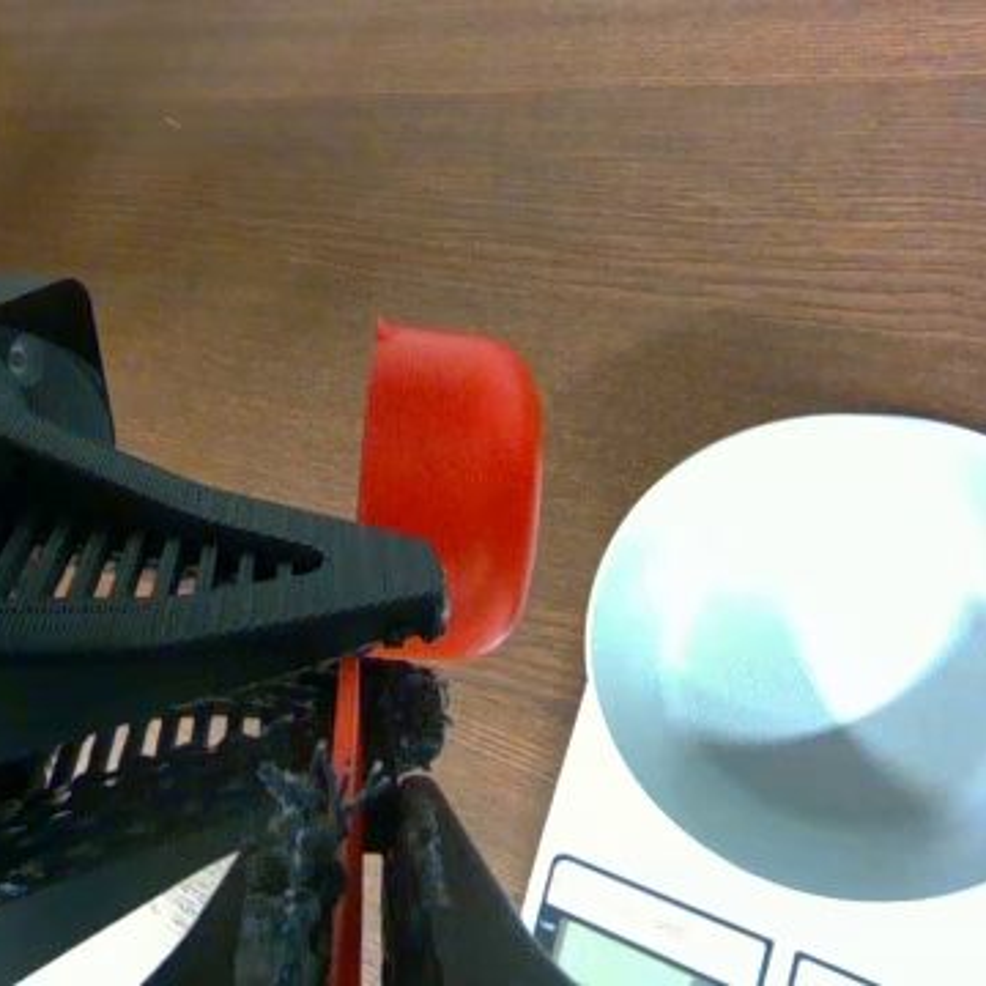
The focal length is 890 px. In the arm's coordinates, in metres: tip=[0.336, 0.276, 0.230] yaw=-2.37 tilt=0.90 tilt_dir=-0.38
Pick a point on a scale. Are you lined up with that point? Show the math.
Scale: at (866, 792)
Where the gripper would land if it went straight down: (654, 828)
Error right in the image ≈ 0.049 m
Error up in the image ≈ 0.009 m
Image right, in the arm's axes = (cos(yaw), sin(yaw)) = (cos(-2.37), sin(-2.37)) = (-0.717, -0.697)
Image up, in the arm's axes = (-sin(yaw), cos(yaw)) = (0.697, -0.717)
Move = error right × image right + error up × image up = 0.049 × (-0.717, -0.697) + 0.009 × (0.697, -0.717) = (-0.029, -0.041) m
New position = tip + move = (0.336, 0.276) + (-0.029, -0.041) = (0.307, 0.235) m
Length of the move = √((-0.029)² + (-0.041)²) = 0.050 m
Lined up (within 0.02 m)? 0.050 ≥ 0.02, so no
